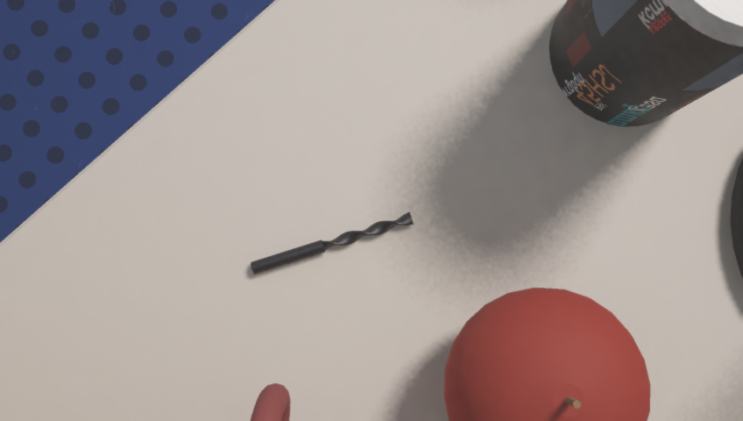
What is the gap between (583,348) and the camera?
0.913ft

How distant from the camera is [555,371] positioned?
10.82 inches

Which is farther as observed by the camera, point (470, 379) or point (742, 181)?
point (742, 181)

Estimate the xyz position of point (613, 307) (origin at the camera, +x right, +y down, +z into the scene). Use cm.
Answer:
(10.2, 4.1, 34.6)

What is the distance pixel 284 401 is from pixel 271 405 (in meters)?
0.010

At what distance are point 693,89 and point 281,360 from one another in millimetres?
189

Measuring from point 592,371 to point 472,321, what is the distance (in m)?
0.048

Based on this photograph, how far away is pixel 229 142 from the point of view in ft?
1.145

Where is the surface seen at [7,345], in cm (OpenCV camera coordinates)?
(-15.0, 5.5, 33.8)

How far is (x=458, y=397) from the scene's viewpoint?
29.1 centimetres

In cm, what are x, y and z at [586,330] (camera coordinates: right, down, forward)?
(7.4, 4.1, 28.2)

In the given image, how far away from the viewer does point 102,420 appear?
1.103 ft

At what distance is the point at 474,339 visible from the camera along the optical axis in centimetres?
29.3

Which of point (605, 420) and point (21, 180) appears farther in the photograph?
point (21, 180)

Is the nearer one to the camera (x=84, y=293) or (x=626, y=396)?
(x=626, y=396)

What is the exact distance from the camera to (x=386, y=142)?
1.150ft

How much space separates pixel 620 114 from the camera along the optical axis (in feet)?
1.085

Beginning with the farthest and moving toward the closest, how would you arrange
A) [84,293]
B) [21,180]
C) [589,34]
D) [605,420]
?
[21,180] → [84,293] → [589,34] → [605,420]

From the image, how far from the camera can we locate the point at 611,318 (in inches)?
11.57

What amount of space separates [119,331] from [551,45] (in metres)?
0.216

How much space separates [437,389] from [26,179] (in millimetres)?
1003

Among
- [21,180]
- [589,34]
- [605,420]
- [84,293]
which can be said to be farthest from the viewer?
[21,180]
